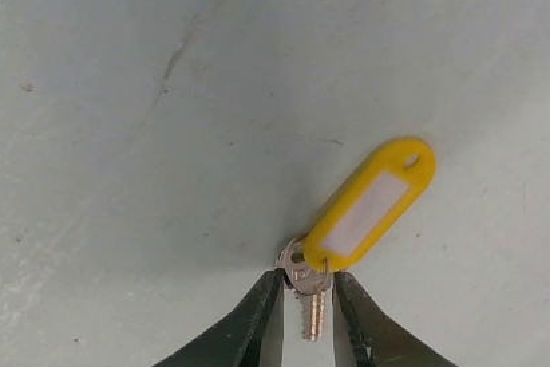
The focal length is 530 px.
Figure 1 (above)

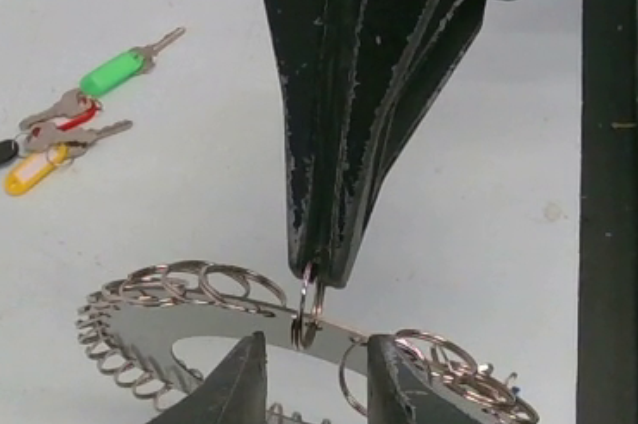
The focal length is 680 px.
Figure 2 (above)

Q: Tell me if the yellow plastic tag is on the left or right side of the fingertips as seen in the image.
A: left
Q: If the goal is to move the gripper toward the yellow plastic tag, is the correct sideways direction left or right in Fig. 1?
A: right
